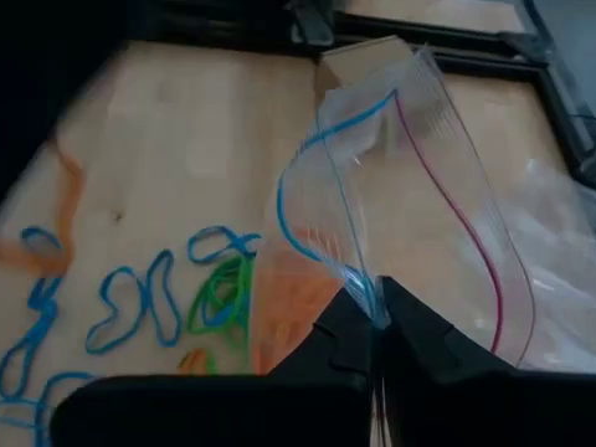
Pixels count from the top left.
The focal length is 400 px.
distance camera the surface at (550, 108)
The camera is 48.6 cm from the surface at (550, 108).
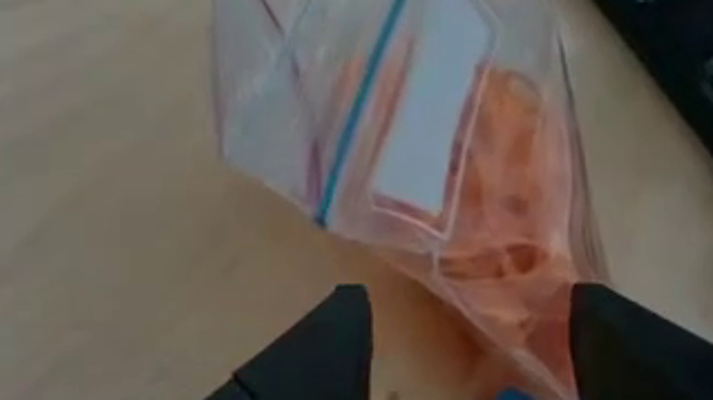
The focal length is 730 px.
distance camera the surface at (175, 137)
The camera is 15.8 cm from the surface at (175, 137).
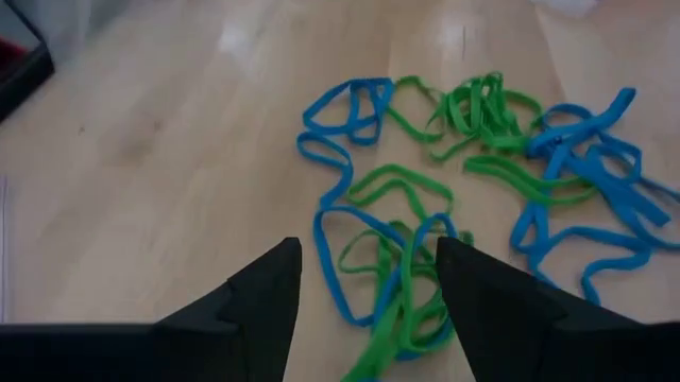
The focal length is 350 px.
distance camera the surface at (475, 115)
The camera is 23.3 cm from the surface at (475, 115).
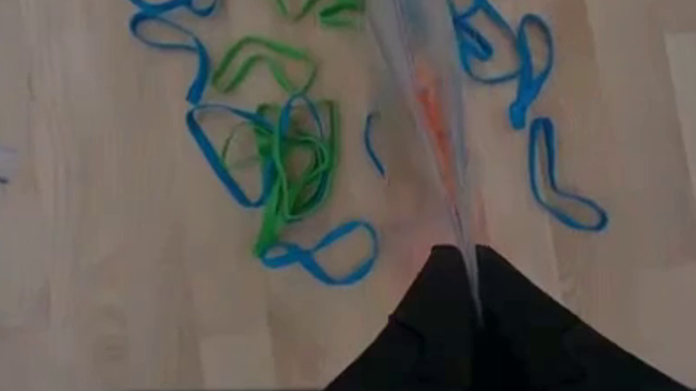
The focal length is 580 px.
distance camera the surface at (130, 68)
The camera is 36.5 cm from the surface at (130, 68).
